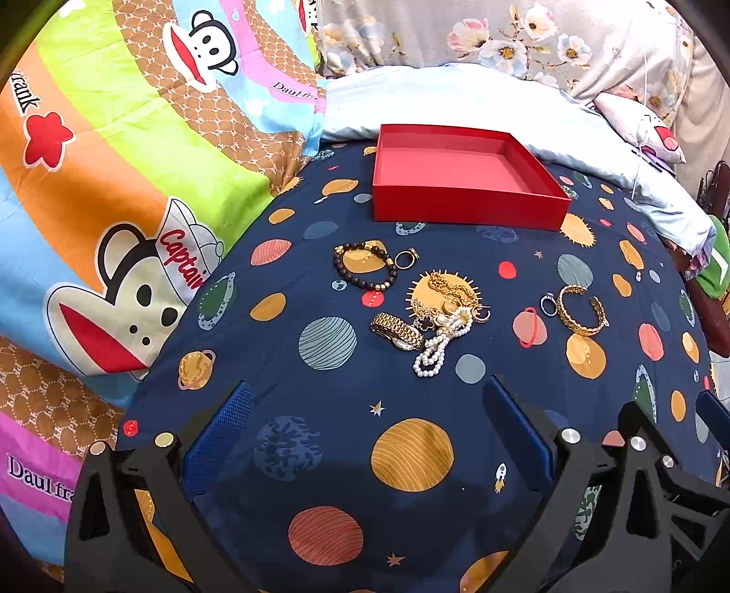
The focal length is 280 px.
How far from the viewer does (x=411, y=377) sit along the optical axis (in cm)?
20.1

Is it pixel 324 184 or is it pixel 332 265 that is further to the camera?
pixel 324 184

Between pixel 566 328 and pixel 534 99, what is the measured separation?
1.01 metres

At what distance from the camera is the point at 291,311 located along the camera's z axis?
242mm

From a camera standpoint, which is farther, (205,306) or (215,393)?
(205,306)

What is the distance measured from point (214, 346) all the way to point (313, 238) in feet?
0.52

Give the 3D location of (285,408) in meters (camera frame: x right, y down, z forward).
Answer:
(-0.059, 0.083, 0.191)

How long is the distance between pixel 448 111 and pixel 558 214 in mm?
395

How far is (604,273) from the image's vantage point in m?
0.24

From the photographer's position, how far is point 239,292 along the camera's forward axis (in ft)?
0.86

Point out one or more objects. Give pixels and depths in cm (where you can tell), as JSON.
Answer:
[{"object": "navy planet-print bedsheet", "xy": [329, 388], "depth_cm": 20.0}, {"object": "pearl strand", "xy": [440, 342]}, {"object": "open gold cuff bangle", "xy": [582, 310]}, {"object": "dark beaded bracelet", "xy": [365, 267]}, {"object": "small ring", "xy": [406, 259]}, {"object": "gold watch", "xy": [397, 331], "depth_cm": 21.4}]

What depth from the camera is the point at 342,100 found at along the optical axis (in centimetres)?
58.8

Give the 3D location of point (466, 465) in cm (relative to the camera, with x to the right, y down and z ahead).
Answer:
(6.7, 11.3, 15.4)

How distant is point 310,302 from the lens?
9.77 inches

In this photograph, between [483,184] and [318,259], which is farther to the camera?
[483,184]

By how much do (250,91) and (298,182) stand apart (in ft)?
0.93

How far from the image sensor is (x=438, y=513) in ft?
0.44

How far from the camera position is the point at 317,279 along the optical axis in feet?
0.87
